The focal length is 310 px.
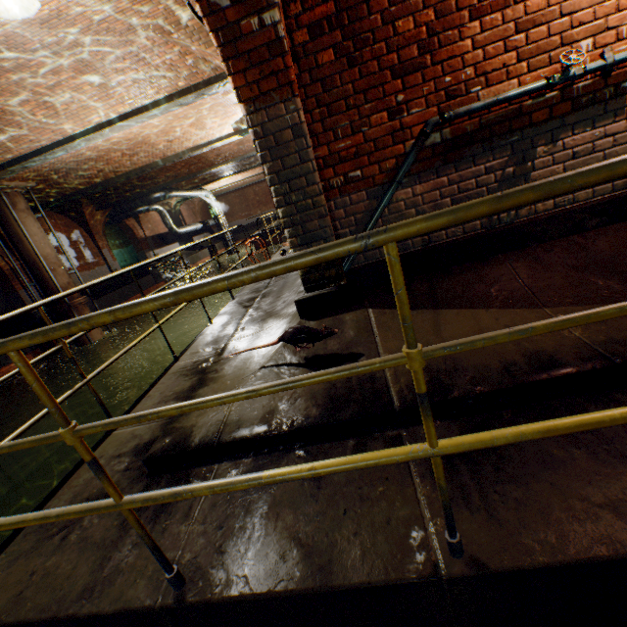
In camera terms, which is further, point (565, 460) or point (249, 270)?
point (565, 460)

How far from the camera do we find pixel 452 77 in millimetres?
2502

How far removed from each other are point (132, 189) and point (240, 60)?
58.5ft

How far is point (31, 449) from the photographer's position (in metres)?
11.0

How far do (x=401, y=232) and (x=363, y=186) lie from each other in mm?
2256

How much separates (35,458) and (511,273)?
596 inches

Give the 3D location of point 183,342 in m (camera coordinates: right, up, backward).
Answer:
(-8.42, -1.87, -20.33)

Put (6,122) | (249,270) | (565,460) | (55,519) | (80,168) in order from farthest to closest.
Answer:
(80,168) > (6,122) > (565,460) > (55,519) > (249,270)

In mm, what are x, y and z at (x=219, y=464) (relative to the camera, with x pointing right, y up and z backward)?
(-634, -1026, -2125)

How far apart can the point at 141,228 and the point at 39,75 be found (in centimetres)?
1957

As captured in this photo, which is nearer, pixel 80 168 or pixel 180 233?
pixel 80 168

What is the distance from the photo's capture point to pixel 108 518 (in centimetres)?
198

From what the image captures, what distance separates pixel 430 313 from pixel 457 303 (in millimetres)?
240

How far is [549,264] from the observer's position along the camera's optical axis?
104 inches

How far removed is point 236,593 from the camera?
1.36 metres

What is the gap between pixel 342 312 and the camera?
9.69ft

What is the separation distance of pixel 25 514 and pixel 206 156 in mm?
16953

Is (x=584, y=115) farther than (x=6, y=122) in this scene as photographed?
No

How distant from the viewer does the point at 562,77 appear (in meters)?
2.38

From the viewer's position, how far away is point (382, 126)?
266 cm

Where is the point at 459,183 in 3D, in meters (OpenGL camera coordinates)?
(1.30, 1.15, -2.78)

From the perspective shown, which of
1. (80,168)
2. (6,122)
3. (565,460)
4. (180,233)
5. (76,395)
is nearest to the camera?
(565,460)

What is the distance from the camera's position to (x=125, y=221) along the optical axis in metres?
22.1
